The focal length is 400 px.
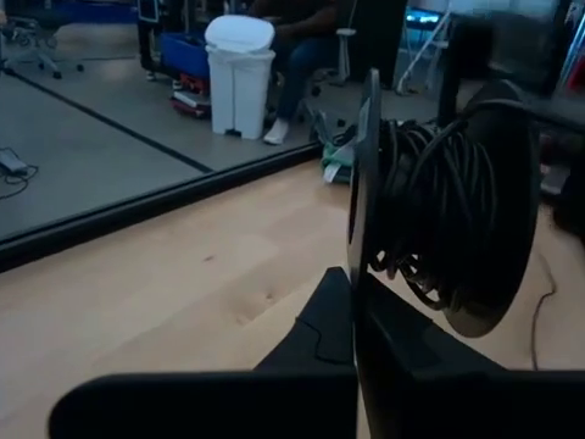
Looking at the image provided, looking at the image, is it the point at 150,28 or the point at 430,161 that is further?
the point at 150,28

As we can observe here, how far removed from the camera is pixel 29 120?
2772 millimetres

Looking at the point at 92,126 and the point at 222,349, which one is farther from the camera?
the point at 92,126

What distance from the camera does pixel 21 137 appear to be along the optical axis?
8.191 ft

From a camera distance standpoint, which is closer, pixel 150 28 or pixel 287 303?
pixel 287 303

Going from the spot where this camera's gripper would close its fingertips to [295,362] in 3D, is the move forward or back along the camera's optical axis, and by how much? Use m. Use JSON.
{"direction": "back", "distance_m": 0.049}

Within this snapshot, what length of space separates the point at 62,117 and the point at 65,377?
122.58 inches

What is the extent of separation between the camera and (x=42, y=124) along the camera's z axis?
2708 millimetres

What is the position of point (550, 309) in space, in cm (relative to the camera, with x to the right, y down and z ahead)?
(22.7, 7.9, 32.9)

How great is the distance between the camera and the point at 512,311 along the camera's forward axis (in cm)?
32.2

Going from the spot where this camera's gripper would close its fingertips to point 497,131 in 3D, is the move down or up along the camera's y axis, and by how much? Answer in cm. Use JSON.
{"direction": "up", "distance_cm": 4.6}

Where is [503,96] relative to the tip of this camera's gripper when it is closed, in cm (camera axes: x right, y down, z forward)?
(4.5, -5.7, 0.5)

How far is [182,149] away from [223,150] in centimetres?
25.8

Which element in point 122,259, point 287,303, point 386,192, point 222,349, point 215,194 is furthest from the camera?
point 215,194

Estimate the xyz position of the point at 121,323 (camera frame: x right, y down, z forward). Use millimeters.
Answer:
(-118, 72, 279)

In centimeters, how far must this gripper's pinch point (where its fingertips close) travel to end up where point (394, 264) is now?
1.5

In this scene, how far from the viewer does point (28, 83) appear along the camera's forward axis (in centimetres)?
351.9

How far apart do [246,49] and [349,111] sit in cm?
124.9

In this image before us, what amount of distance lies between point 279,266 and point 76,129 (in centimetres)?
282.1

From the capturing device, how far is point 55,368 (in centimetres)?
24.3

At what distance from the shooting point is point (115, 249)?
353 millimetres

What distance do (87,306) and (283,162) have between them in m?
0.311

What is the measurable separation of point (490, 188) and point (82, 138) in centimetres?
287.0

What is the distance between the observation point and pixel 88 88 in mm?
3557

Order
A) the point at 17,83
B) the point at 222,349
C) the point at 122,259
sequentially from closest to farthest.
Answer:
the point at 222,349, the point at 122,259, the point at 17,83

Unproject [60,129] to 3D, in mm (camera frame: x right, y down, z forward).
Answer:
(-1514, -586, 2678)

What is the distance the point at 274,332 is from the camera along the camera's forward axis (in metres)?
0.283
